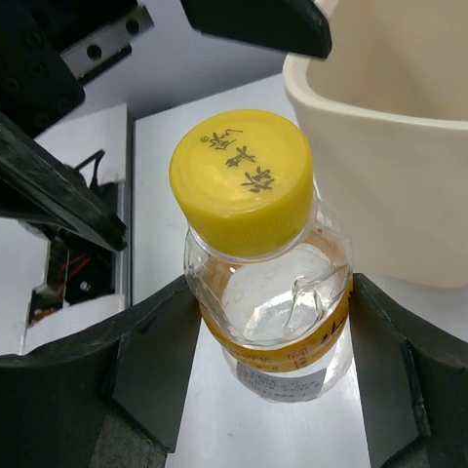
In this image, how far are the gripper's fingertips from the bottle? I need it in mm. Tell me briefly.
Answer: 45 millimeters.
